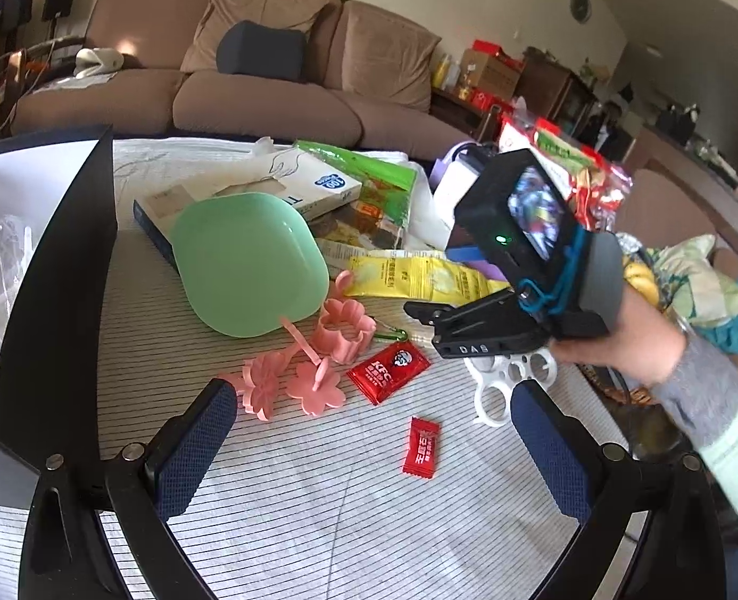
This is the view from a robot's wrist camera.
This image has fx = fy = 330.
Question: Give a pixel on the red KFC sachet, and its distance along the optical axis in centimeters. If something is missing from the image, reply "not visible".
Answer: 387,372, 27 cm

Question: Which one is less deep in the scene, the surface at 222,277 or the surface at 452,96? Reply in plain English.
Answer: Of the surface at 222,277 and the surface at 452,96, nearest the camera position is the surface at 222,277.

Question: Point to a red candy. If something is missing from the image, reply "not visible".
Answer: 422,446

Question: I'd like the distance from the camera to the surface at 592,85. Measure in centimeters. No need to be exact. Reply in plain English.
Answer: The camera's distance to the surface at 592,85 comes out to 206 cm.

